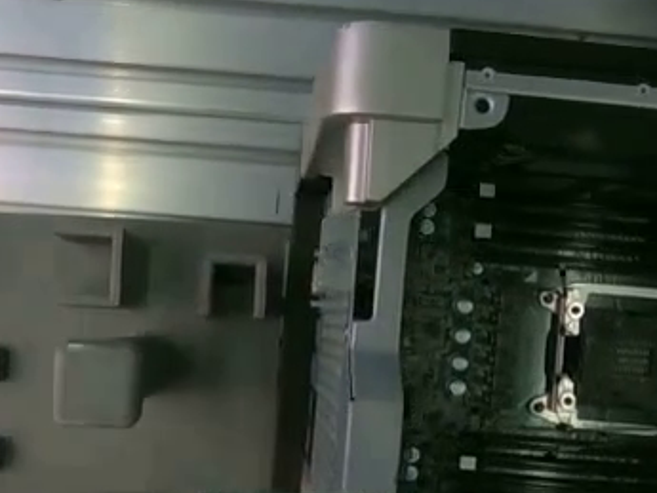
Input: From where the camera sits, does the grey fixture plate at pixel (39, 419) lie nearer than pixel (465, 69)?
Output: Nope.
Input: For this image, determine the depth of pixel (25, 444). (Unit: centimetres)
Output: 37.5 centimetres.
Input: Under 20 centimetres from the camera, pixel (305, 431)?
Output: Nope.
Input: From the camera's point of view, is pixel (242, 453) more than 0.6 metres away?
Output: Nope.
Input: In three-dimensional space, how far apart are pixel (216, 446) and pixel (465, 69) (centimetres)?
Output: 23.4 centimetres.
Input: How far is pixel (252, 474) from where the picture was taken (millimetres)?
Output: 387 millimetres.
